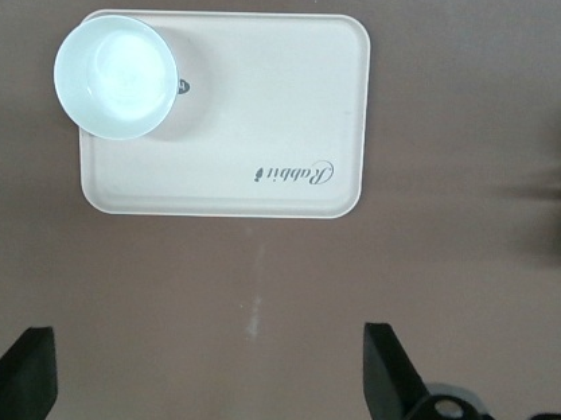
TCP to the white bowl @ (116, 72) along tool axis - 38 centimeters
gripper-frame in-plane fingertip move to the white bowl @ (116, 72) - Left 12 centimeters; up 10 centimeters
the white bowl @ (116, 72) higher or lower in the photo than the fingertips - Higher
